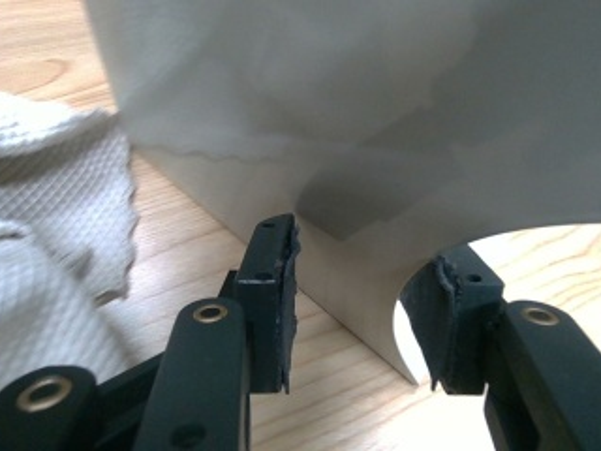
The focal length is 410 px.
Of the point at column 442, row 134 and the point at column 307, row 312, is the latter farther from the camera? Yep
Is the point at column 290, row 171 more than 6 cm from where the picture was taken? Yep
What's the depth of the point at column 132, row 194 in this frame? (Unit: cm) 15.0 cm
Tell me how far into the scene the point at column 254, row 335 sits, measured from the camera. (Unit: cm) 7.3 cm
